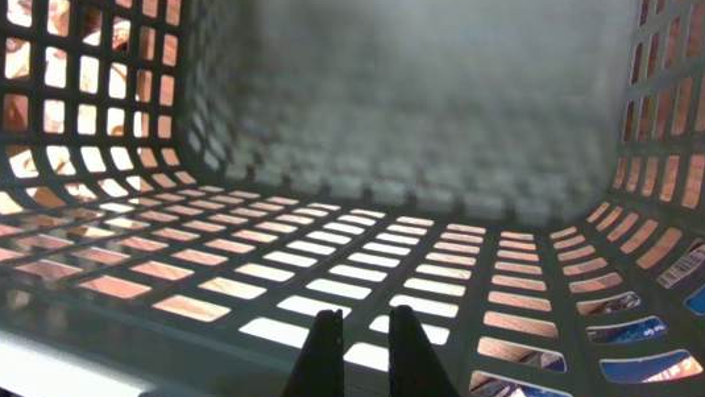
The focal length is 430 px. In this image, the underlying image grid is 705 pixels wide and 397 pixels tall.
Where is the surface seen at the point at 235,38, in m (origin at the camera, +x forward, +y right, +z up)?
(0.370, -0.101, 0.138)

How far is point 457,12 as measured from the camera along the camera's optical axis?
30.9 cm

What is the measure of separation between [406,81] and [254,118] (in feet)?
0.45

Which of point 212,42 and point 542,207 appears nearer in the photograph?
point 542,207

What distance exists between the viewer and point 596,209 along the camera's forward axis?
28.2 cm

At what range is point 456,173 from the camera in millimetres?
317

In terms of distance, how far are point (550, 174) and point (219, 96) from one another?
27.5cm

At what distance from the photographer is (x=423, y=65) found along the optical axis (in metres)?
0.32

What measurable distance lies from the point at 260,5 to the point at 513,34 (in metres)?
0.21

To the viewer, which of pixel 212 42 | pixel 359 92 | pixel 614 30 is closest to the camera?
pixel 614 30

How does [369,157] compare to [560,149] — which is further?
[369,157]

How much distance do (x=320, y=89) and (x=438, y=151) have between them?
0.11 meters

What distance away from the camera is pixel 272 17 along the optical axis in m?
0.36

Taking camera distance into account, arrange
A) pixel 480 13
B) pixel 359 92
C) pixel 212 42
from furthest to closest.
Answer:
pixel 212 42 > pixel 359 92 > pixel 480 13

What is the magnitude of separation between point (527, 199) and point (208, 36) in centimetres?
29.2

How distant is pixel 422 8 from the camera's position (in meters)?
0.32

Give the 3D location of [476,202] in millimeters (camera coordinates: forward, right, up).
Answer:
(312, 92, -3)

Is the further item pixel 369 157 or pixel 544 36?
pixel 369 157

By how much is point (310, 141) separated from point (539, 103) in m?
0.18

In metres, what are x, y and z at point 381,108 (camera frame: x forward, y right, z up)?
(0.336, 0.023, 0.071)

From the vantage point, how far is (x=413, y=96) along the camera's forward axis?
32.6 centimetres

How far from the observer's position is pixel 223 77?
37.2 cm

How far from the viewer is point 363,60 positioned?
0.34 metres
